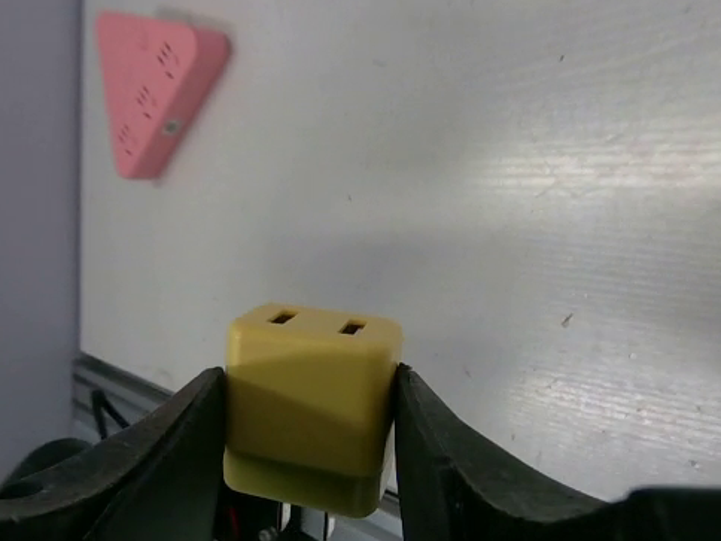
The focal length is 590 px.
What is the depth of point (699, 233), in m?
0.218
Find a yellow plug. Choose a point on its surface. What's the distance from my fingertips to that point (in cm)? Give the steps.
Where the fingertips would meet: at (309, 387), depth ~ 14.9 cm
Yellow plug: at (310, 370), depth ~ 13.5 cm
Forward = object depth - fingertip depth = 13.5 - 14.9 = -1.4 cm
Right of the fingertips ~ 0.1 cm
Down from the fingertips ~ -0.6 cm
Total distance = sqrt(forward**2 + right**2 + down**2) = sqrt((-1.4)**2 + 0.1**2 + (-0.6)**2) = 1.5 cm
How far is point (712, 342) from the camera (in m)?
0.216
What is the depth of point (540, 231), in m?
0.264
